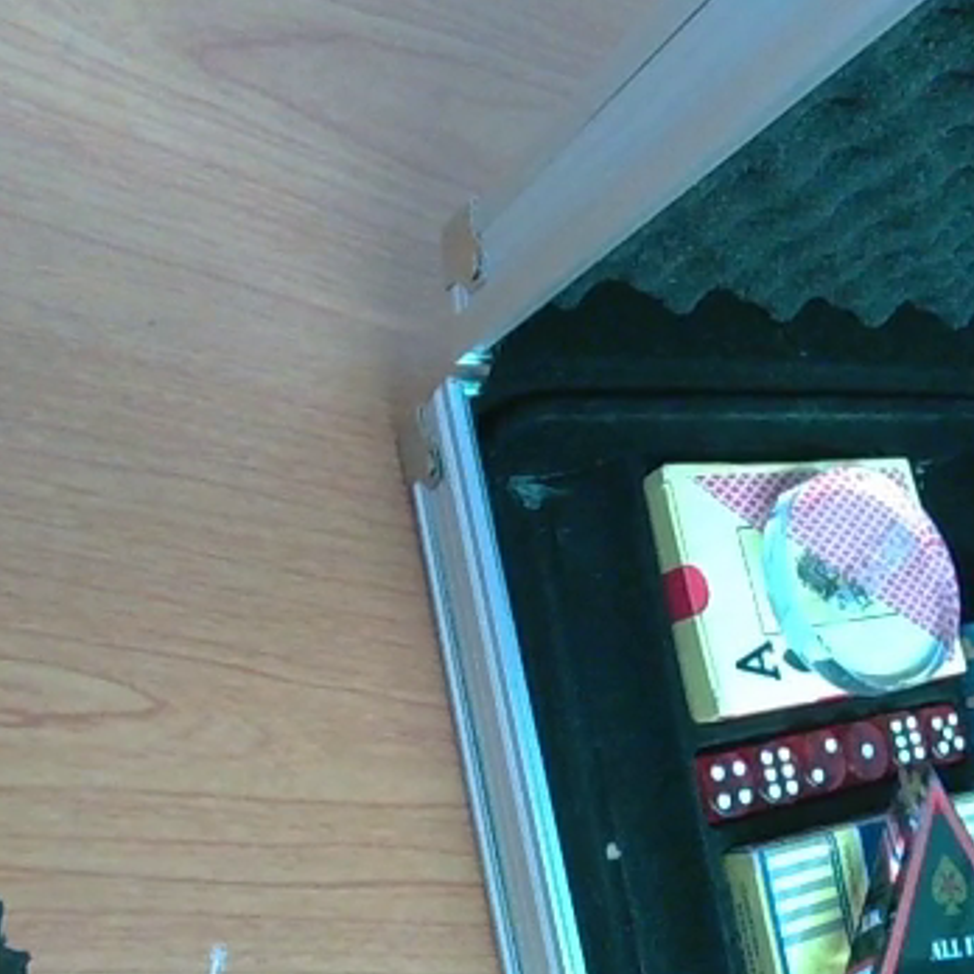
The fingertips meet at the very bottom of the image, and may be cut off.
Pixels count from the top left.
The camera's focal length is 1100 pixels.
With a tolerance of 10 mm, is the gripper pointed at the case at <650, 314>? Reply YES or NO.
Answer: NO.
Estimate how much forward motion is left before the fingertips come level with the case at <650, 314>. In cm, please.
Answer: 19.9 cm from the fingertips.
